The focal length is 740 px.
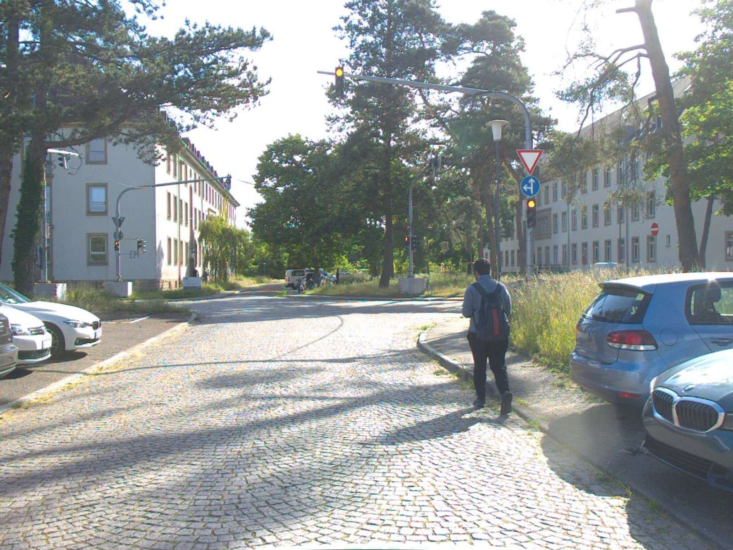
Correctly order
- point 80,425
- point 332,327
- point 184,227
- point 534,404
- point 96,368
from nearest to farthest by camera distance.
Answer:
1. point 80,425
2. point 534,404
3. point 96,368
4. point 332,327
5. point 184,227

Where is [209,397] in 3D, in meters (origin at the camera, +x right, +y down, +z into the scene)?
(-2.01, 1.50, 9.48)

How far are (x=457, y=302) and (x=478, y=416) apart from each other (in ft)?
92.8

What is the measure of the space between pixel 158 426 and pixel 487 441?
132 inches

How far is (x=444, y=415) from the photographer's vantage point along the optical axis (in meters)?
8.15

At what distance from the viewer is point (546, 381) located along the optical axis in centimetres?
992

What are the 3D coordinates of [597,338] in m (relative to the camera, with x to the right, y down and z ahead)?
(2.43, 0.64, 7.80)

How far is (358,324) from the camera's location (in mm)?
22140

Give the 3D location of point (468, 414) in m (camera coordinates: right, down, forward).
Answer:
(1.16, 1.50, 8.38)

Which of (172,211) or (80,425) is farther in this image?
(172,211)

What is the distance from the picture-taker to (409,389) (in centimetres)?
999

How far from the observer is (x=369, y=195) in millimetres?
48310

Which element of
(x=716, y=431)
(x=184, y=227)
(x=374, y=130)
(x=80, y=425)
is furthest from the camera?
(x=184, y=227)

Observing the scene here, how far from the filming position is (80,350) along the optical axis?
541 inches

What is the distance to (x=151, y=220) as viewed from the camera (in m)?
53.9

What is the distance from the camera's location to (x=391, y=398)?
9.34 meters

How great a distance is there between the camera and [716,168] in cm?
3102

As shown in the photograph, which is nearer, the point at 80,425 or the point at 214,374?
the point at 80,425

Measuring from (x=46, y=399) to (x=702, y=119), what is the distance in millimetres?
31878

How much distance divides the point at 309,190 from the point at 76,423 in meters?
53.4

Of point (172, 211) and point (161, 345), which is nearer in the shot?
point (161, 345)

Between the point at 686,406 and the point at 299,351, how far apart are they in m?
10.3

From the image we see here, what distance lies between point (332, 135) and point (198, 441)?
4576cm
